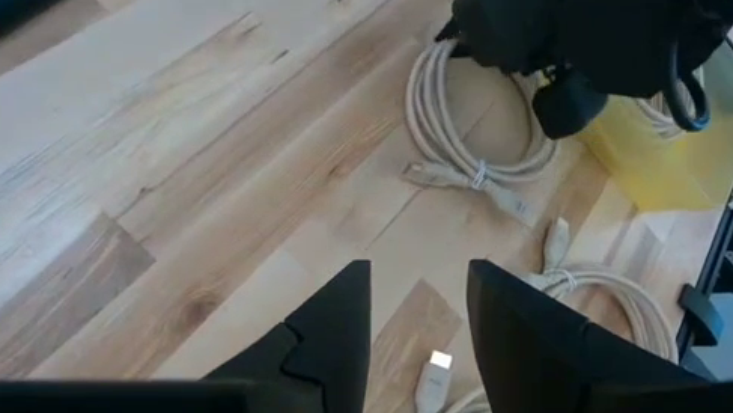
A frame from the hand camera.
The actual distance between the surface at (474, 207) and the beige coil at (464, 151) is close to 4.6 centimeters.
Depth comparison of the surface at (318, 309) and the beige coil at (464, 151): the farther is the beige coil at (464, 151).
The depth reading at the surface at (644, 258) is 45.4 centimeters.
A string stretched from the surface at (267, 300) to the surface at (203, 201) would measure 7.2 centimeters.
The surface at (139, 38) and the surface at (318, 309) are 29.4 centimeters apart.
